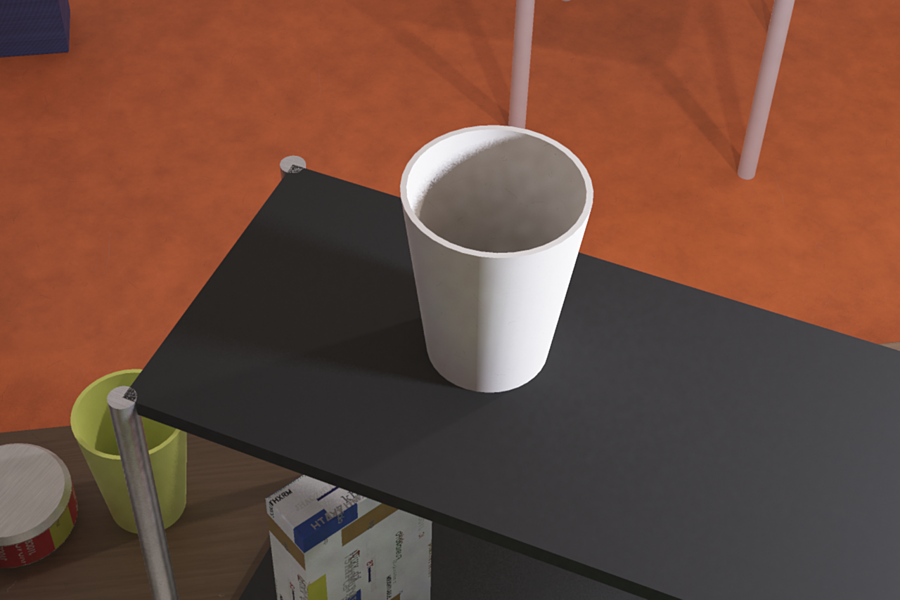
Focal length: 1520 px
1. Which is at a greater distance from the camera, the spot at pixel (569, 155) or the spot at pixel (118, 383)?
the spot at pixel (118, 383)
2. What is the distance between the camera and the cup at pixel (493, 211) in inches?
29.7 inches
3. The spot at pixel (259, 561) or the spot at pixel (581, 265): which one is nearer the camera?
the spot at pixel (581, 265)
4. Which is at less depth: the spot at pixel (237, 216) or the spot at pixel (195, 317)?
the spot at pixel (195, 317)
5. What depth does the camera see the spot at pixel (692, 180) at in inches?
96.0 inches
